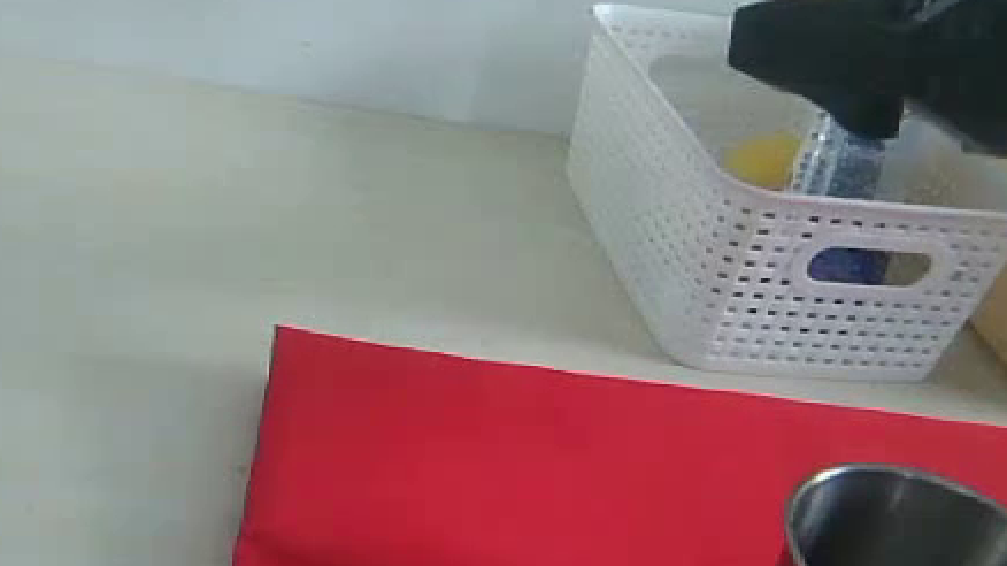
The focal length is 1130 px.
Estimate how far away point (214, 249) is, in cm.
51.4
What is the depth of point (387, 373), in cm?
41.2
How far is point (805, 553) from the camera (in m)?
0.313
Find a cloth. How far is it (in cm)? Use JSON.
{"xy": [582, 511], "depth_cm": 38.8}
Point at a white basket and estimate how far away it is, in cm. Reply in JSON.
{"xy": [709, 251], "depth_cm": 46.0}
